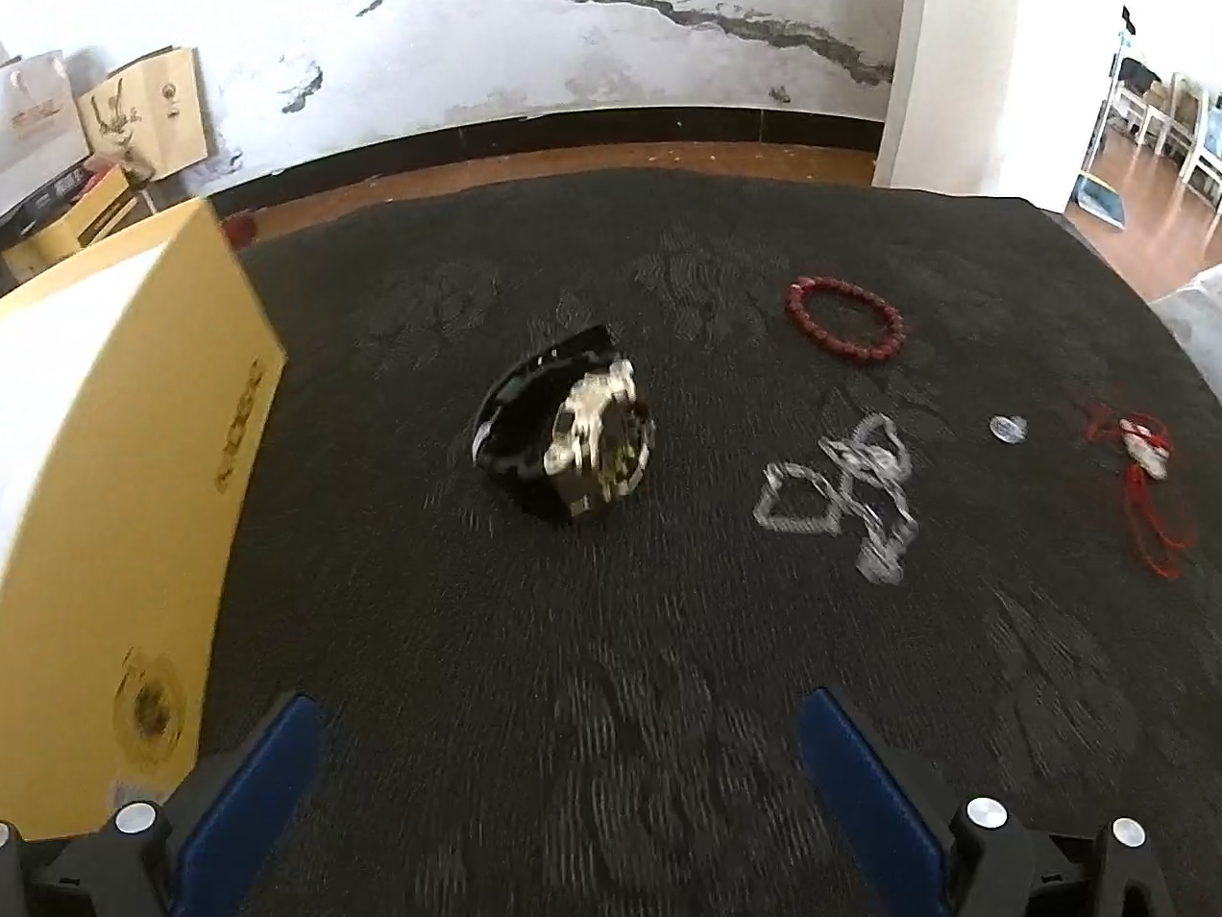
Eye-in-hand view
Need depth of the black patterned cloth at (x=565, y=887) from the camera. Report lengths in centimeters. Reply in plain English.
From the viewpoint of this photo, the black patterned cloth at (x=565, y=887) is 15.7cm away.

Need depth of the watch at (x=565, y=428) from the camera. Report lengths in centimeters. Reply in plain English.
From the viewpoint of this photo, the watch at (x=565, y=428) is 19.2cm away.

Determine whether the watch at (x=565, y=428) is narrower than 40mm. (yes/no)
No

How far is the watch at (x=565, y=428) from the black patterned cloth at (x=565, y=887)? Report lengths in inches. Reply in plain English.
Taking depth into account, the watch at (x=565, y=428) and the black patterned cloth at (x=565, y=887) are 5.8in apart.

